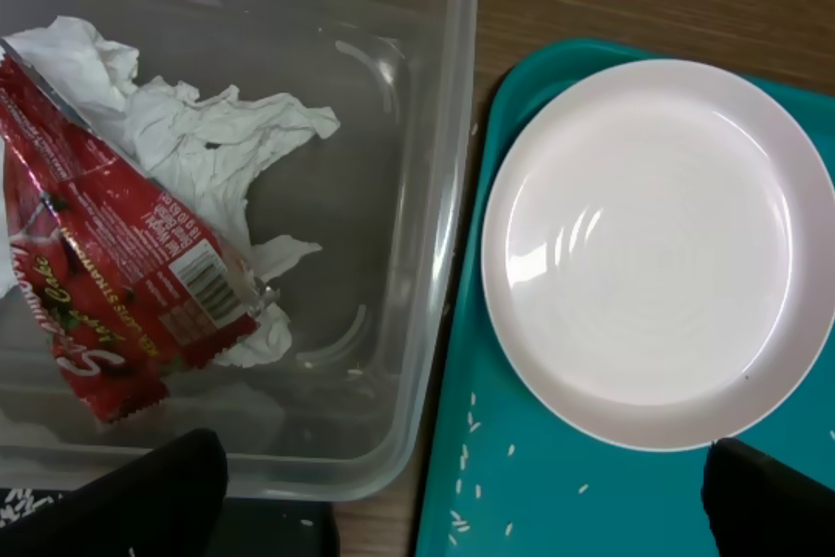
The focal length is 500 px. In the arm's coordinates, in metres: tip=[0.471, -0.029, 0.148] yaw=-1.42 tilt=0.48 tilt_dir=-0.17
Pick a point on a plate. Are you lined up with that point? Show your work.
Plate: pixel (661, 246)
Where the gripper would land: (434, 397)
Gap right in the picture ≈ 0.127 m
Gap up in the picture ≈ 0.052 m
Picture right, in the arm's axes = (cos(yaw), sin(yaw)) = (cos(-1.42), sin(-1.42)) = (0.150, -0.989)
Picture up, in the arm's axes = (-sin(yaw), cos(yaw)) = (0.989, 0.150)
Move = gap right × picture right + gap up × picture up = 0.127 × (0.150, -0.989) + 0.052 × (0.989, 0.150) = (0.070, -0.118) m
Goal = tip + move = (0.471, -0.029) + (0.070, -0.118) = (0.541, -0.147) m
Length of the move = √(0.070² + (-0.118)²) = 0.137 m
Lined up (within 0.02 m)? 0.137 ≥ 0.02, so no
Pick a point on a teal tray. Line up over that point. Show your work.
Teal tray: pixel (591, 495)
Where the gripper would land: (434, 397)
Gap right in the picture ≈ 0.092 m
Gap up in the picture ≈ -0.078 m
Picture right, in the arm's axes = (cos(yaw), sin(yaw)) = (cos(-1.42), sin(-1.42)) = (0.150, -0.989)
Picture up, in the arm's axes = (-sin(yaw), cos(yaw)) = (0.989, 0.150)
Move = gap right × picture right + gap up × picture up = 0.092 × (0.150, -0.989) + (-0.078) × (0.989, 0.150) = (-0.063, -0.103) m
Goal = tip + move = (0.471, -0.029) + (-0.063, -0.103) = (0.408, -0.132) m
Length of the move = √((-0.063)² + (-0.103)²) = 0.121 m
Lined up already (within 0.02 m)? 0.121 ≥ 0.02, so no
